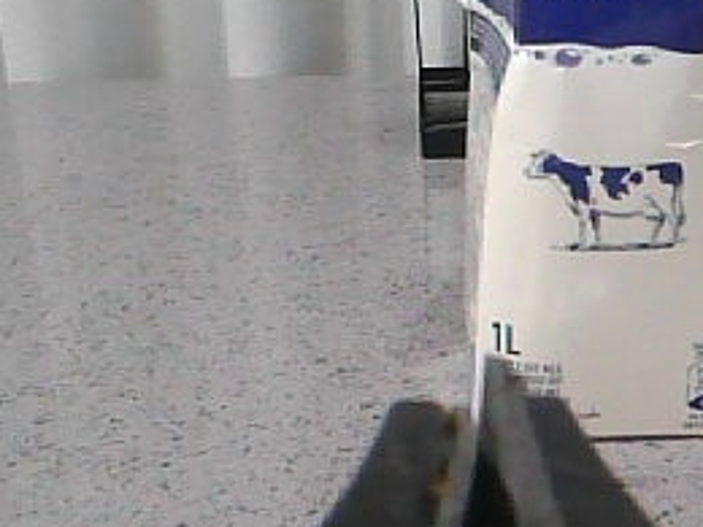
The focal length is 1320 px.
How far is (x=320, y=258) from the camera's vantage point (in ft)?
1.64

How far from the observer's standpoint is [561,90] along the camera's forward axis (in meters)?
0.30

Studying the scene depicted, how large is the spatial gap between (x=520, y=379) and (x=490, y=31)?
0.296ft

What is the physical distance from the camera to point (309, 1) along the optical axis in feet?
2.60

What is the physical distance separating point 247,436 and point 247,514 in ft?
0.13

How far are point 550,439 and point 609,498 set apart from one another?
13mm

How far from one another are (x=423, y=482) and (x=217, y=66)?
72.9 centimetres

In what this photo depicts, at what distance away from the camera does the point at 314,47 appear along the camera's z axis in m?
0.80

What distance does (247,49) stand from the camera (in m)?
0.80

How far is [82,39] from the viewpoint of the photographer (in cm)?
81.0

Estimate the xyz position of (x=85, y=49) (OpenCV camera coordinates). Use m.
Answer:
(-0.160, -0.129, 0.812)

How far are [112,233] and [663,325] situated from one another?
0.27 metres

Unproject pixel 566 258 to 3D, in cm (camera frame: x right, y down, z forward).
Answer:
(5.3, -0.1, 32.4)

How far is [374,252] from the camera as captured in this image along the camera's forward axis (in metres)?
0.50

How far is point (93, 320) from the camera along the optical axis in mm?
457

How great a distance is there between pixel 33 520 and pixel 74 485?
0.059 ft

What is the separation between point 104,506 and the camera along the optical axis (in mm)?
343

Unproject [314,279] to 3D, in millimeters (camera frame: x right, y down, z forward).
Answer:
(-13, 6, 478)
